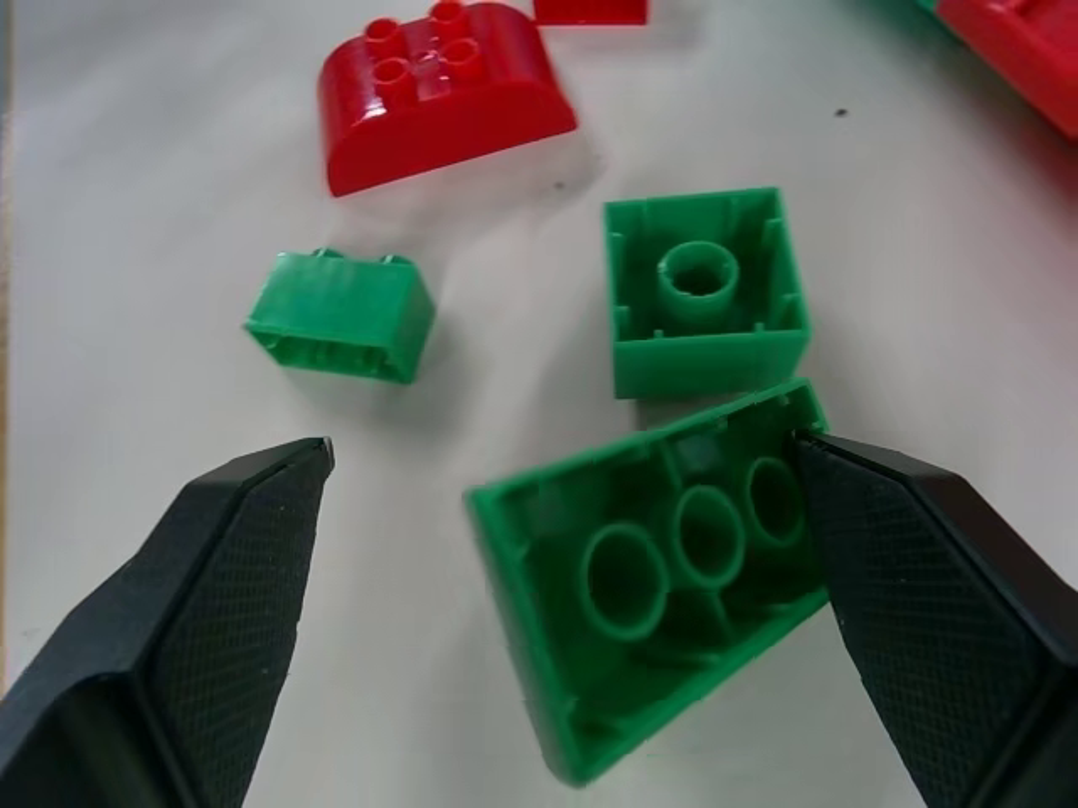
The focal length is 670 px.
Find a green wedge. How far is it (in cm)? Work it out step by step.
Pixel: (666, 590)
Opposite edges: (631, 437), (717, 685)
Apparent size = √((717 - 631)² + (685 - 437)²) = 262 px
Actual size ≈ 3.4 cm
Distance = focal length × actual size / apparent size = 670 × 3.4 / 262 = 8.7 cm
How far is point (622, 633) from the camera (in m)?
0.085
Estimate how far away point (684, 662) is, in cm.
8.6
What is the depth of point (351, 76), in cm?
16.0
